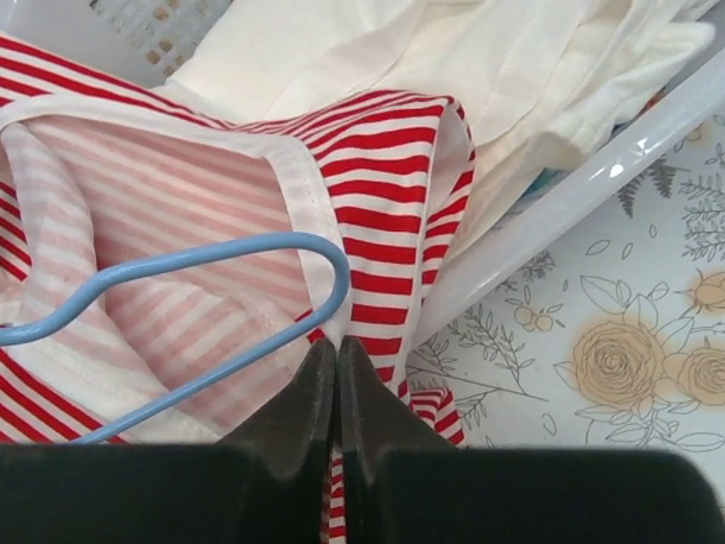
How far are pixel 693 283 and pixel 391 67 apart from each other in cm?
17.8

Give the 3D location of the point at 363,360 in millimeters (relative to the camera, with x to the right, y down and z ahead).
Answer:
(0, 20, 123)

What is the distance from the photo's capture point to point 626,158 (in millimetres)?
180

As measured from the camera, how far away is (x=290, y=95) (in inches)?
10.35

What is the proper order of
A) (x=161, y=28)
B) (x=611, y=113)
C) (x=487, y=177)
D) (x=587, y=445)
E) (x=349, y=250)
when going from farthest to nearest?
(x=161, y=28) > (x=587, y=445) > (x=487, y=177) > (x=611, y=113) > (x=349, y=250)

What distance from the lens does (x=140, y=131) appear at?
22.8 cm

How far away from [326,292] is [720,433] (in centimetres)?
20.6

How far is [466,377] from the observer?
0.284 m

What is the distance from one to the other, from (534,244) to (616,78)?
7.0 cm

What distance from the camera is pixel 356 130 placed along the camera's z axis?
0.192m

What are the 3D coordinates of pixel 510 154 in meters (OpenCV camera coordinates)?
(0.060, -0.048, 0.226)

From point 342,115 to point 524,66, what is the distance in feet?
0.269

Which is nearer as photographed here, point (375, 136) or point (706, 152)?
point (375, 136)

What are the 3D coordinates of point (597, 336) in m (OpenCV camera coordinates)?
(0.115, 0.032, 0.271)

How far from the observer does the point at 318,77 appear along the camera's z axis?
268 millimetres

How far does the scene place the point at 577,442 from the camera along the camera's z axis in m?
0.266

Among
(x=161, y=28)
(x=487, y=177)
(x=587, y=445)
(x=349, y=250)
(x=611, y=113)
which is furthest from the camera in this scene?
(x=161, y=28)

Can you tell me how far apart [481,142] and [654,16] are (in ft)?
0.243

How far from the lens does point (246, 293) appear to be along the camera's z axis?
198 mm

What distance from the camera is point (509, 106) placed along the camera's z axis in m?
0.235

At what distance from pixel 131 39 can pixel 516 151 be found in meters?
0.228

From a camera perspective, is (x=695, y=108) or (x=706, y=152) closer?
(x=695, y=108)

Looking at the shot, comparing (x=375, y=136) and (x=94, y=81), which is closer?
(x=375, y=136)
